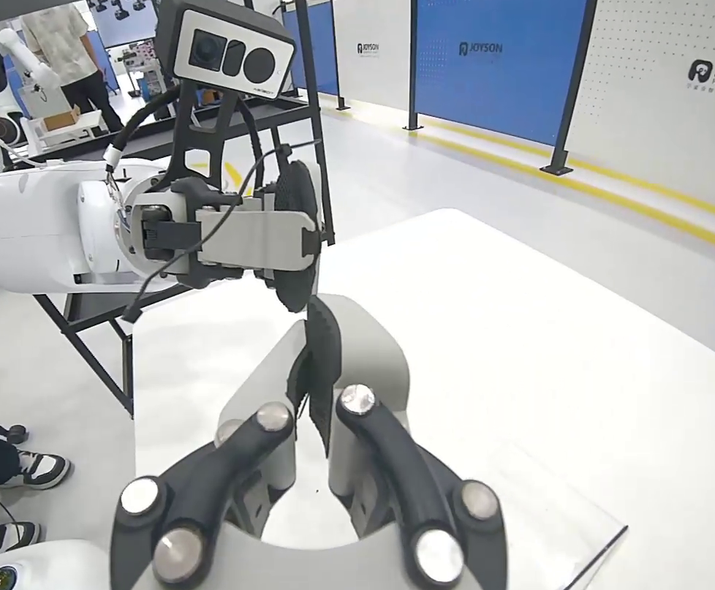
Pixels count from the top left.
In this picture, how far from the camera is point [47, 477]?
874 mm
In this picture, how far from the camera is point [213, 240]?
139 mm
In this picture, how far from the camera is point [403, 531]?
63 mm
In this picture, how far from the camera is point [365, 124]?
2577 mm
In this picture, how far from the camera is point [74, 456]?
946 mm
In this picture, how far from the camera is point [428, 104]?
2055 mm
